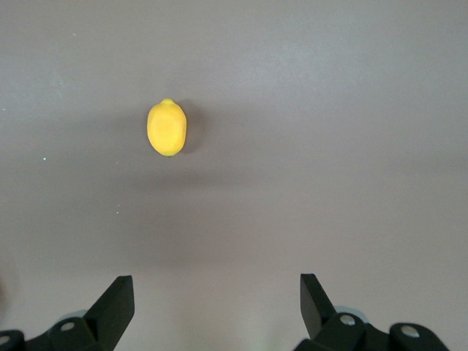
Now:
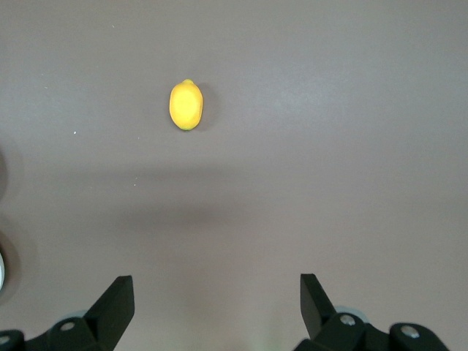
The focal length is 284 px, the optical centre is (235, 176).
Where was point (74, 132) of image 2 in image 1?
[44, 158]
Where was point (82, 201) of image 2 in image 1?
[62, 231]
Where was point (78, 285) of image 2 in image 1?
[69, 313]
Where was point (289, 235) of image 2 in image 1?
[287, 257]
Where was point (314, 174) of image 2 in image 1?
[314, 194]
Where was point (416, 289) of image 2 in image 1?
[420, 305]
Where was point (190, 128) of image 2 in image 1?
[173, 154]
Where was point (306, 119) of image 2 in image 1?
[305, 135]
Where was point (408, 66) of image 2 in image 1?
[424, 70]
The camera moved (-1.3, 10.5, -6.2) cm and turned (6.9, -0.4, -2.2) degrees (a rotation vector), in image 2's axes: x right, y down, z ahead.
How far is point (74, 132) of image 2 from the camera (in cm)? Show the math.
In image 1: (44, 158)
Lens distortion: small
Without the rotation = (44, 158) rotated by (-6.9, 0.4, 2.2) degrees = (47, 185)
Parallax in y = 185 - 132 = 53 px
Pixels from centre = 185 - 176 = 9 px
Depth = (focal length * move down - pixels from centre * move ahead) / parallax = (284 * 10.5 - 9 * (-6.2)) / 53 = (2982 - (-55.8)) / 53 = 3037.8 / 53 = 57.3 cm
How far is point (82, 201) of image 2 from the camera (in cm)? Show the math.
In image 1: (62, 231)
Lens distortion: small
Without the rotation = (62, 231) rotated by (-6.9, 0.4, 2.2) degrees = (57, 260)
Parallax in y = 260 - 201 = 59 px
Pixels from centre = 260 - 176 = 84 px
Depth = (focal length * move down - pixels from centre * move ahead) / parallax = (284 * 10.5 - 84 * (-6.2)) / 59 = (2982 - (-520.8)) / 59 = 3502.8 / 59 = 59.4 cm
